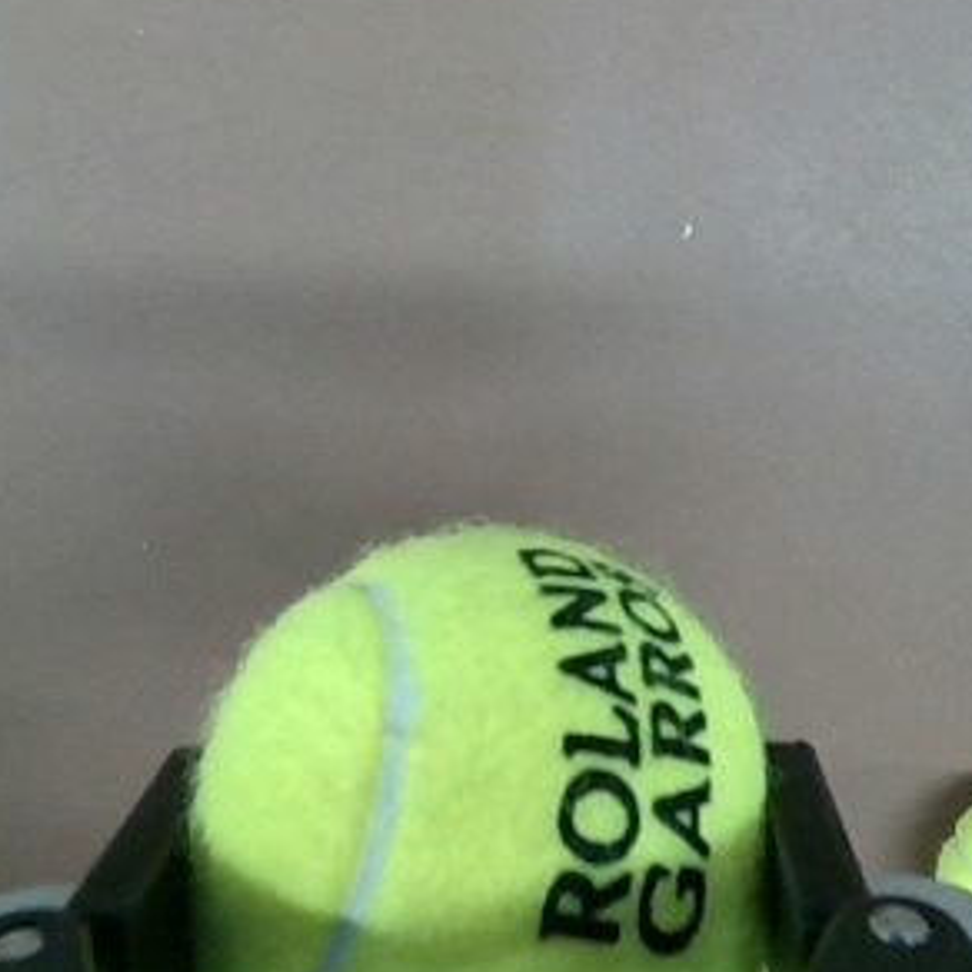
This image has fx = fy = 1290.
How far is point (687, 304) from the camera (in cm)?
44.9
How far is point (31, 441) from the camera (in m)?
0.473
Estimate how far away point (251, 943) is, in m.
0.121
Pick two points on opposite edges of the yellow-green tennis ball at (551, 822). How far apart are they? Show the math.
True span ≈ 5.8 cm
Endpoints: (191, 822), (760, 822)
Span in pixels = 760 − 191 = 569 px
